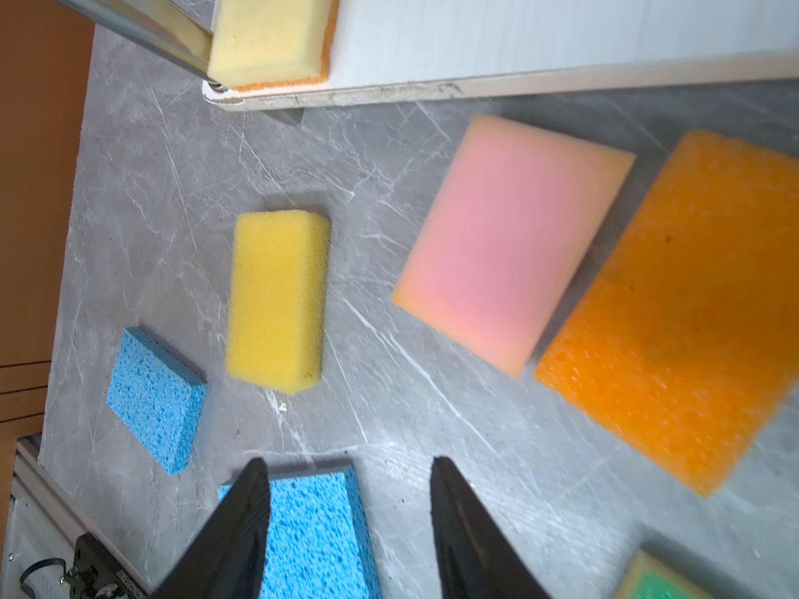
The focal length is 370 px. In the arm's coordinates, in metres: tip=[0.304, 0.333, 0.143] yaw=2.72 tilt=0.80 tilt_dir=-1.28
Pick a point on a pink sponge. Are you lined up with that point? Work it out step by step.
Pink sponge: pixel (513, 243)
Where the gripper would land if lowered straight down: (475, 386)
Gap right in the picture ≈ 0.027 m
Gap up in the picture ≈ 0.067 m
Picture right, in the arm's axes = (cos(yaw), sin(yaw)) = (cos(2.72), sin(2.72)) = (-0.912, 0.409)
Picture up, in the arm's axes = (-sin(yaw), cos(yaw)) = (-0.409, -0.912)
Move = gap right × picture right + gap up × picture up = 0.027 × (-0.912, 0.409) + 0.067 × (-0.409, -0.912) = (-0.052, -0.050) m
Target = tip + move = (0.304, 0.333) + (-0.052, -0.050) = (0.252, 0.283) m
Length of the move = √((-0.052)² + (-0.050)²) = 0.072 m
Lined up (within 0.02 m)? 0.072 ≥ 0.02, so no
